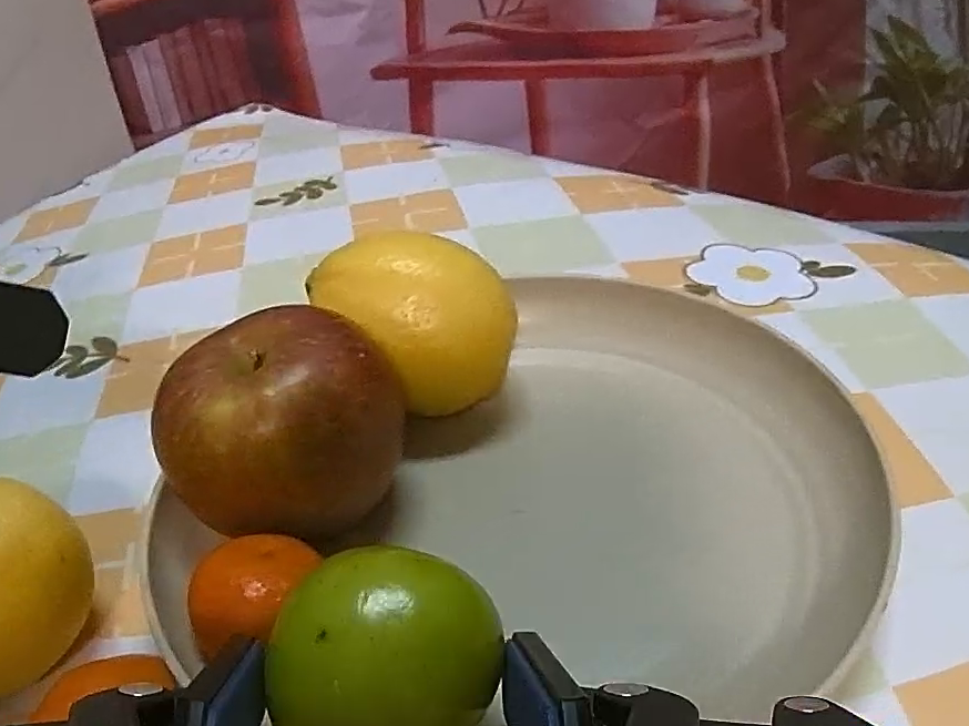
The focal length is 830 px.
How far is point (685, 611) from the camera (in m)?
0.191
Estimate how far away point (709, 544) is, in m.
0.204
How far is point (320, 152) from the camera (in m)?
0.511
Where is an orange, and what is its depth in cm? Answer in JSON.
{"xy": [241, 582], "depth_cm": 18.7}
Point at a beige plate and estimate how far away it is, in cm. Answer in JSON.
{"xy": [672, 497], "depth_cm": 21.9}
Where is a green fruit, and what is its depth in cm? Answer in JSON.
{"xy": [381, 666], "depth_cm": 12.9}
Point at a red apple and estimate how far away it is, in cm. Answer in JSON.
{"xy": [277, 417], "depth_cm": 19.4}
